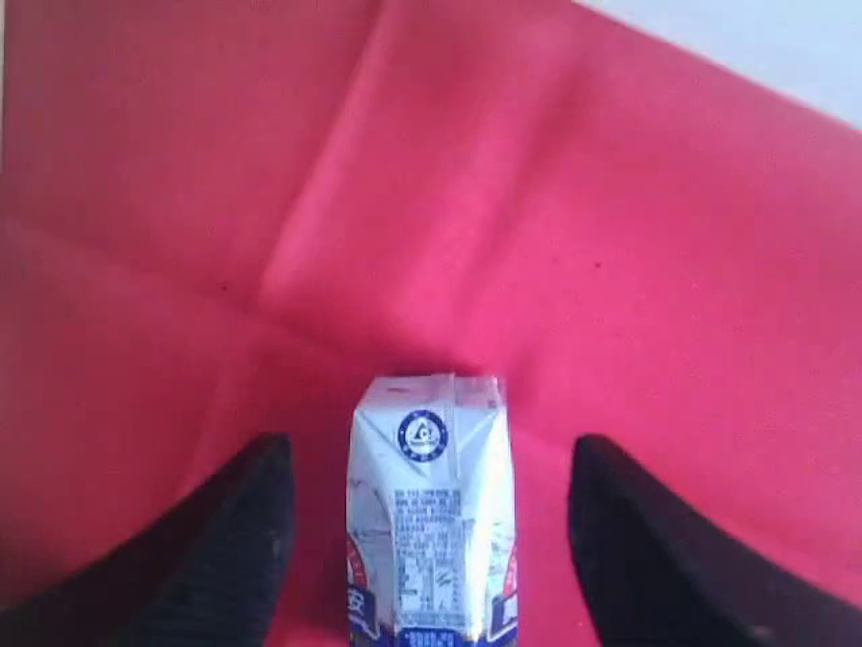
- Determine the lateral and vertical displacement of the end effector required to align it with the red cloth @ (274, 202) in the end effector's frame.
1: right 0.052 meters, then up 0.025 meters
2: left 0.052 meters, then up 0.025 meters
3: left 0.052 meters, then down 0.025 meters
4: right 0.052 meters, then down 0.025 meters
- 2: left 0.052 meters, then up 0.025 meters
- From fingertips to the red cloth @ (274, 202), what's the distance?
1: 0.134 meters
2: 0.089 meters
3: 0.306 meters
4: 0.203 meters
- 1: 0.134 meters
